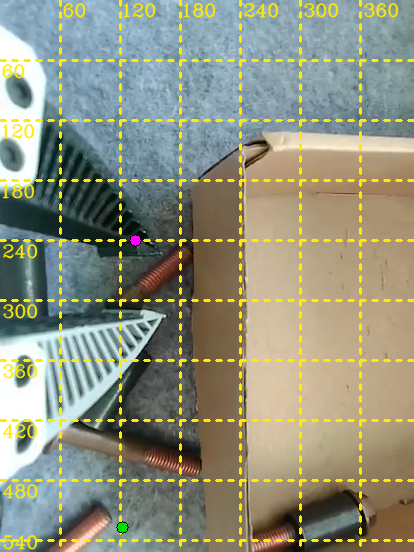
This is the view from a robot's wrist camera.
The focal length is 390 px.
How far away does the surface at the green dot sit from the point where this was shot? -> 167 mm.
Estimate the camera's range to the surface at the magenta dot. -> 119 mm.
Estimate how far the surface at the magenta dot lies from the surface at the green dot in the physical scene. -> 129 mm.
